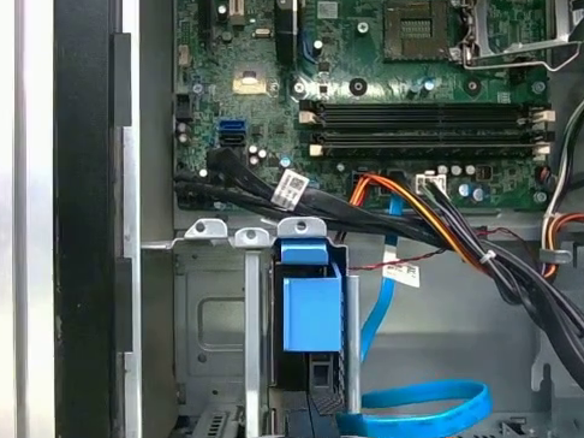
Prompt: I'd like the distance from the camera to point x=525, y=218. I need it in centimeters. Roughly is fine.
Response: 32 cm.

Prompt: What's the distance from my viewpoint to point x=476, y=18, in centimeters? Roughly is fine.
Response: 31 cm.

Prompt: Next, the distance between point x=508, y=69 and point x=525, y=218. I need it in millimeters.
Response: 99 mm.

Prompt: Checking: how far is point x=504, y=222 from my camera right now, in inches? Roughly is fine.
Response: 13 in.

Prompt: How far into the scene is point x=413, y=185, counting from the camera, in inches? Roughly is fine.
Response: 12 in.

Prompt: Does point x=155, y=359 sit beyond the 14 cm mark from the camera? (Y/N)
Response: Y.

